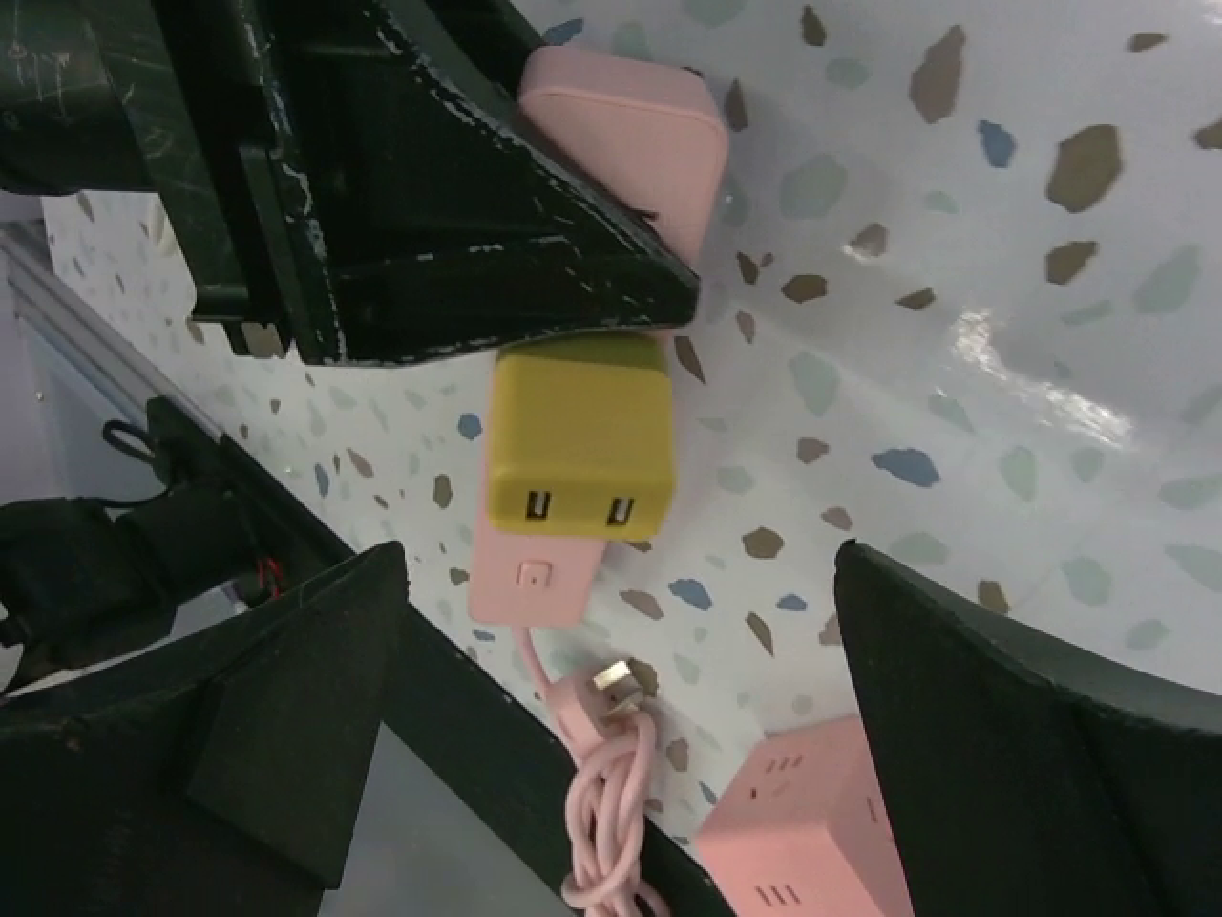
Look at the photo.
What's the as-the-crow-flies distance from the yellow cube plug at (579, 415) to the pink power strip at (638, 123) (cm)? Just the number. 5.9
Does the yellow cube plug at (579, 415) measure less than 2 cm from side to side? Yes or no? no
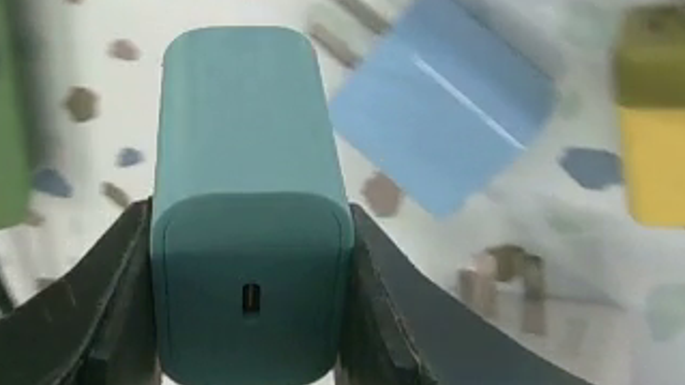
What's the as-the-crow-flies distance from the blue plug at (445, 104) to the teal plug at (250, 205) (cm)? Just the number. 9.6
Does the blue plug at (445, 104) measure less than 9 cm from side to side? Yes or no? yes
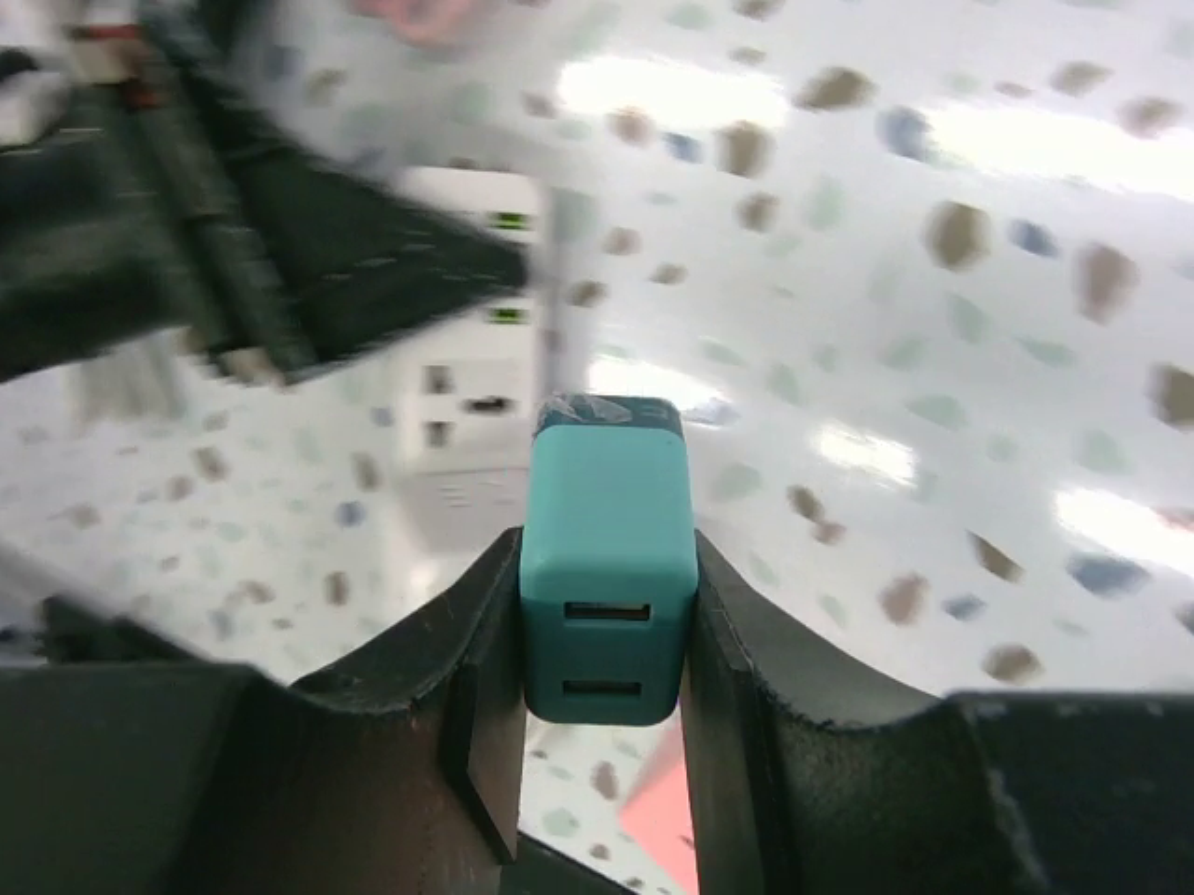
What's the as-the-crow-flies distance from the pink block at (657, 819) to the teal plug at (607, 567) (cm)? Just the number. 17.4
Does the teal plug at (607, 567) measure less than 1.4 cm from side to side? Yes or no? no
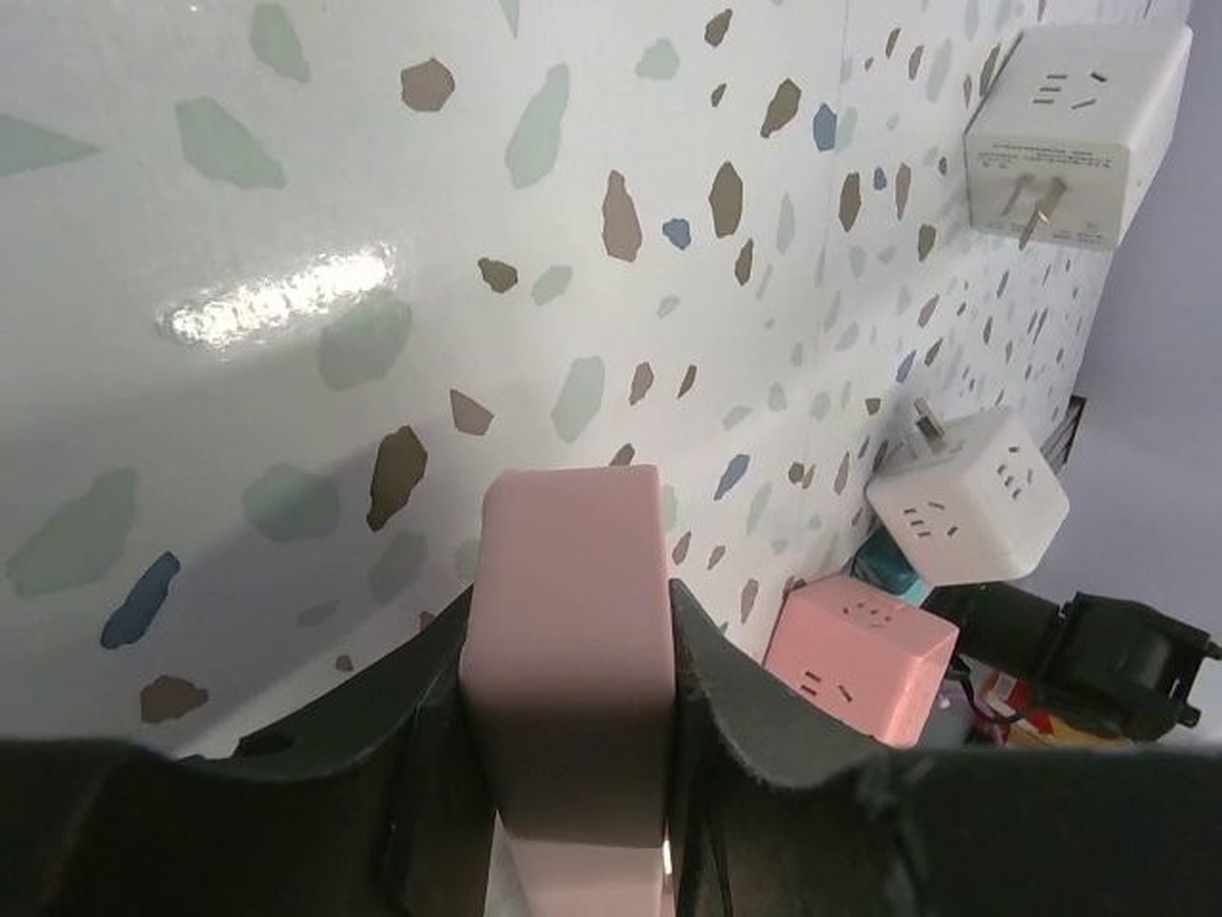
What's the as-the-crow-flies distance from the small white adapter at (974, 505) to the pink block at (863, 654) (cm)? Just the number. 7.8
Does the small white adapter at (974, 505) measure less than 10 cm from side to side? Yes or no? yes
